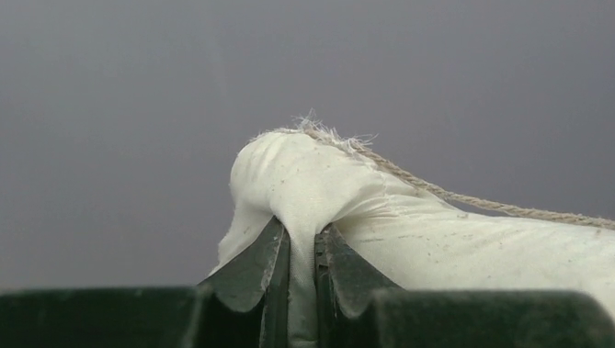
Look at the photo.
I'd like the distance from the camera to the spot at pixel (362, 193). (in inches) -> 4.9 in.
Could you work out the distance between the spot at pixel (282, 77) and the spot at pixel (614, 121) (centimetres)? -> 39.0 cm.
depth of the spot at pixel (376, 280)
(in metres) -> 0.081 m.
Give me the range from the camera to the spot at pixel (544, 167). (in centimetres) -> 47.3 cm.
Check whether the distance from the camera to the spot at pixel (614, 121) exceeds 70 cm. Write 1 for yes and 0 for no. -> 0
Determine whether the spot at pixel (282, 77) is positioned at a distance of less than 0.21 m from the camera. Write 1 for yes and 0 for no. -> 0
